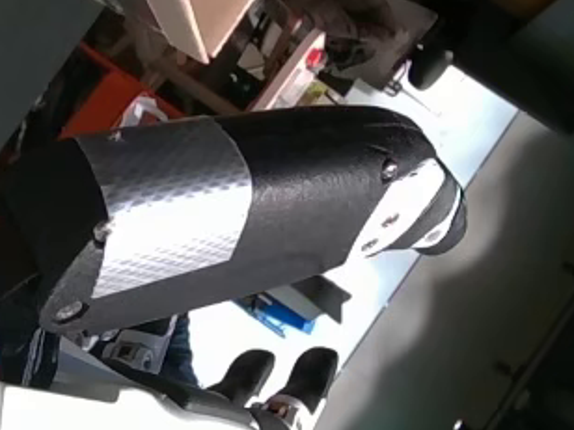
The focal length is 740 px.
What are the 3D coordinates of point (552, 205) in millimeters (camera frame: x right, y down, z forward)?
(1773, -78, 5294)

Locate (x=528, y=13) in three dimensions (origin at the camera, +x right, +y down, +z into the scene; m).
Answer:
(1.531, -1.298, 4.863)

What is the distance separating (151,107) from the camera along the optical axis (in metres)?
1.621

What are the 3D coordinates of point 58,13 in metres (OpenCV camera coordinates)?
(-0.144, -0.127, 0.441)

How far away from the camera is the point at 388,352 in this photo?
528.5 cm

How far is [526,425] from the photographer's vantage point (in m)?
5.346

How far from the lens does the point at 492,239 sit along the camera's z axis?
528.3 centimetres

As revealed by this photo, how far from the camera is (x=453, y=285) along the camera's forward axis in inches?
208.04

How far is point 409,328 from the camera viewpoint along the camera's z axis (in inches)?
208.01

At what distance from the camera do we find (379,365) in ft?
17.344

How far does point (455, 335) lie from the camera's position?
531.0 centimetres

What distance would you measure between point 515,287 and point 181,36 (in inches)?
204.75

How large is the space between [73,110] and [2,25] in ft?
3.967

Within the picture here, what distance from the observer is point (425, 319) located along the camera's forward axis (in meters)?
5.287
